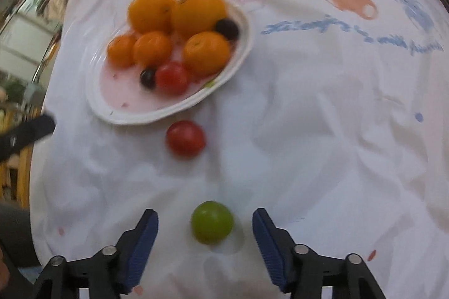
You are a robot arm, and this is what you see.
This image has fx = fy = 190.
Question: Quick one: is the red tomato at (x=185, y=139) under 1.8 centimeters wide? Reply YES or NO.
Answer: NO

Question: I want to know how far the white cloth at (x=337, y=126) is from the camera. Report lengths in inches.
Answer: I'd estimate 4.7 inches.

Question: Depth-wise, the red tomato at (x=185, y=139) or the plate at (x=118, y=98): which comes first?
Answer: The red tomato is closest.

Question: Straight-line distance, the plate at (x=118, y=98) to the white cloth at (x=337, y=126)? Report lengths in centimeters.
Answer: It comes to 21.5 centimeters.

